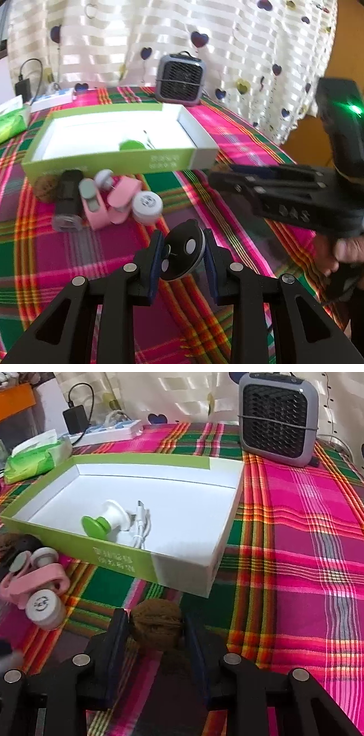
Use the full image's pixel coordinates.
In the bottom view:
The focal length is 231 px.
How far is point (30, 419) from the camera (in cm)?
52.2
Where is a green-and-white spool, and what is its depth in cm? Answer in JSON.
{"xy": [104, 520], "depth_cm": 19.1}
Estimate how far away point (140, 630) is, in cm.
11.2
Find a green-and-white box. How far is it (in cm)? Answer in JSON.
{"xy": [185, 565], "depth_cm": 13.8}
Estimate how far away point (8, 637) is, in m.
0.155
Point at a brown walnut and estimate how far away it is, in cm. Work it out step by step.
Pixel: (157, 625)
Endpoints: (153, 649), (159, 598)
Span in the image = sqrt((159 - 153)**2 + (649 - 598)**2) = 51 px
True span ~ 2.7 cm
Distance from the camera = focal length * true span / span in the image = 231 * 2.7 / 51 = 12.2 cm
